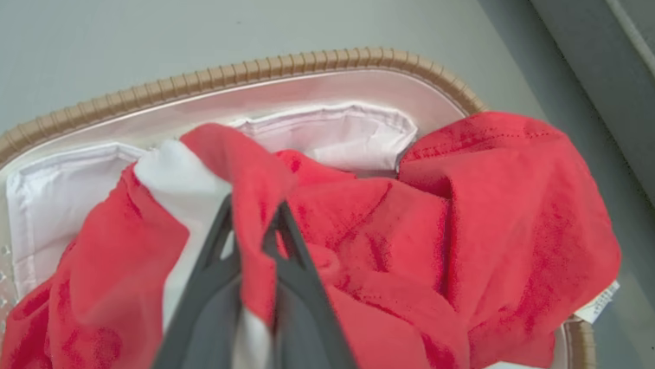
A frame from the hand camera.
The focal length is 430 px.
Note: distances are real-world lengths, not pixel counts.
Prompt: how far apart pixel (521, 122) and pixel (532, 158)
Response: Approx. 1.3 inches.

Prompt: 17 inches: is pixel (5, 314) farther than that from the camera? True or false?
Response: False.

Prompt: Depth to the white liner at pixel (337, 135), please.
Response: Approx. 11.6 inches.

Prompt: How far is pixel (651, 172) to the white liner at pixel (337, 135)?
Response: Approx. 12.4 inches.

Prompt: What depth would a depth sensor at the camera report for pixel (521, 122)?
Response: Approx. 9.8 inches.

